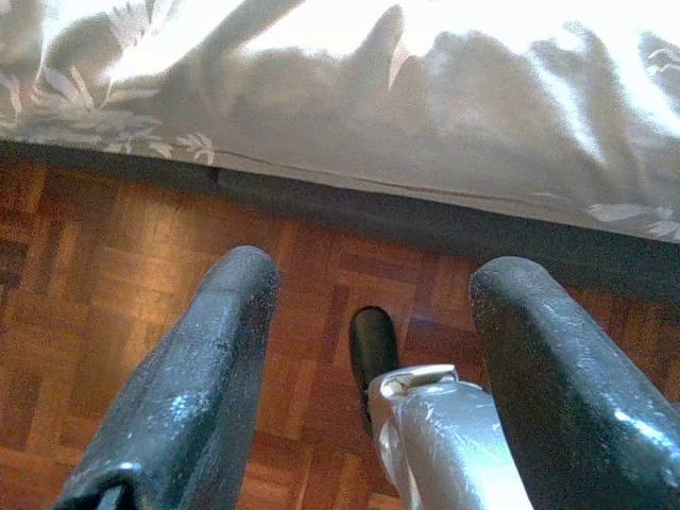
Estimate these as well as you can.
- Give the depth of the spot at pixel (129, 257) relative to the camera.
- ~27.7 inches
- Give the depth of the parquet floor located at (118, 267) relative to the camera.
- ~27.7 inches
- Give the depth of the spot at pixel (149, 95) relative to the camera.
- ~10.5 inches
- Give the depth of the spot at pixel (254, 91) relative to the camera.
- ~10.1 inches
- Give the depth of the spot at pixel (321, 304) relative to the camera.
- ~27.3 inches
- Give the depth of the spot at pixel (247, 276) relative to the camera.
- ~3.3 inches
